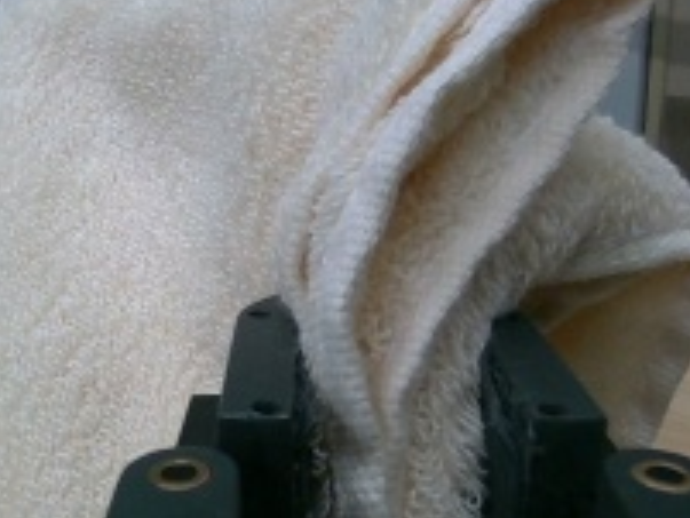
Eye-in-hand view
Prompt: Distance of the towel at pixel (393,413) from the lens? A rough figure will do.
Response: About 80 mm.

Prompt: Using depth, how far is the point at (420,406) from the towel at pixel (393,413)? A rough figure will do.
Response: It's about 5 mm.

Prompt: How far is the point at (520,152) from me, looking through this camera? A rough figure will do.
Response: Roughly 84 mm from the viewpoint.

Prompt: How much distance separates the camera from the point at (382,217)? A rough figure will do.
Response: Maybe 85 mm.

